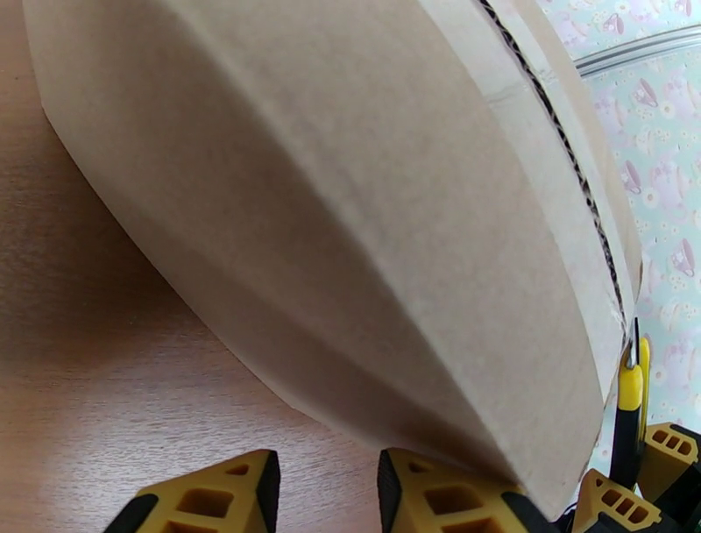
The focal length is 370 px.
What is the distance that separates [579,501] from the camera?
0.445 feet

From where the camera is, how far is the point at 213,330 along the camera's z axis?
0.176m

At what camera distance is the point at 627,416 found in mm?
126

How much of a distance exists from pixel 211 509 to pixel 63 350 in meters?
0.127

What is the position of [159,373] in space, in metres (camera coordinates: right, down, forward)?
(-0.087, 0.049, 0.168)

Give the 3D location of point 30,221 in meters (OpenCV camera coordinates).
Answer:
(-0.151, -0.028, 0.134)

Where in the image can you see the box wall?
[350,219]

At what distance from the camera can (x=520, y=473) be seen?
2.38 inches

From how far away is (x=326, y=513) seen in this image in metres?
0.210

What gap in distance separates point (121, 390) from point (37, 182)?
116 millimetres

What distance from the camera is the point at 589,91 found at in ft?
1.775

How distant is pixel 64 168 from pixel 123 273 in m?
0.067

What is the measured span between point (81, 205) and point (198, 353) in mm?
99

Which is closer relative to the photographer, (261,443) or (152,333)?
(152,333)

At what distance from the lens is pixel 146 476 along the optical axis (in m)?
0.155

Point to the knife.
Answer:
(629,412)

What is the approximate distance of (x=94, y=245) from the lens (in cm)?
15.4

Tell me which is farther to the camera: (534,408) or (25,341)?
(25,341)

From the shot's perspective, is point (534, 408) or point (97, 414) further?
point (97, 414)
